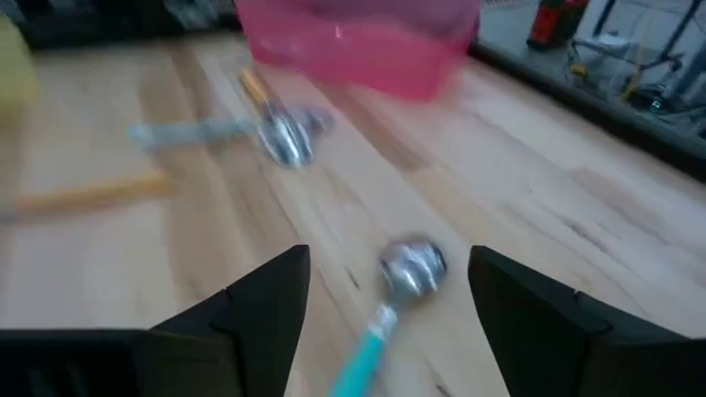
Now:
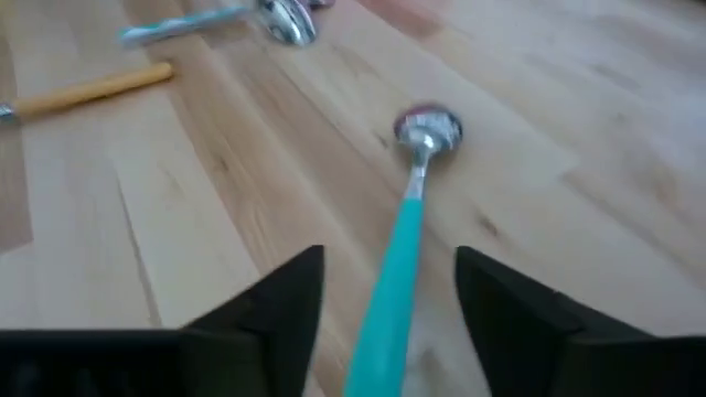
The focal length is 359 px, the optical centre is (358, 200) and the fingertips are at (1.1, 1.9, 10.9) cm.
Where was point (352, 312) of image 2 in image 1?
out of view
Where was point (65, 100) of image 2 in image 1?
[61, 203]
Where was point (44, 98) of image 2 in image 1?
[42, 199]
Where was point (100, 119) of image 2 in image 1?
[89, 224]
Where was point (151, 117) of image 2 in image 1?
[137, 228]
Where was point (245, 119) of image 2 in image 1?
[226, 241]
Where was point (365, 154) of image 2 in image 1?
[335, 294]
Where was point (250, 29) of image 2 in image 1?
[252, 143]
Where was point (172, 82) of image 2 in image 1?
[166, 192]
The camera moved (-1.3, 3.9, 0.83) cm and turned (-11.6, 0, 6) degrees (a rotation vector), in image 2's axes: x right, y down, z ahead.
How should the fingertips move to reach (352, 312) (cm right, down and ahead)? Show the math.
Match in image 1: out of view, so can't triangulate
Estimated depth ≈ 14.8 cm
Right of the camera = (x - centre x) × depth / focal length = (352 - 358) × 14.8 / 359 = -0.2 cm
Down from the camera = (y - centre y) × depth / focal length = (312 - 200) × 14.8 / 359 = 4.6 cm
From the fingertips = (right, down, depth) - fingertips = (-0.2, 4.6, 14.8) - (1.1, 1.9, 10.9) = (-1.3, 2.7, 3.9) cm
Would the fingertips close on that exact spot? no
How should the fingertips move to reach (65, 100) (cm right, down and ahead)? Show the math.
Match in image 1: (61, 203)
Lens distortion: small
Without the rotation = (61, 203) rotated by (11.6, 0, -6) degrees = (56, 161)
Parallax in y = 161 - 100 = 61 px
Pixels from centre = 161 - 200 = -39 px
Depth = (focal length × move down - pixels from centre × move ahead) / parallax = (359 × 3.9 - (-39) × 0.83) / 61 = (1400.1 - (-32.37)) / 61 = 1432.47 / 61 = 23.5 cm
Right of the camera ≈ -19.5 cm
Down from the camera ≈ -6.6 cm
From the fingertips = (right, down, depth) - fingertips = (-19.5, -6.6, 23.5) - (1.1, 1.9, 10.9) = (-20.6, -8.5, 12.6) cm
Would the fingertips close on that exact spot? no
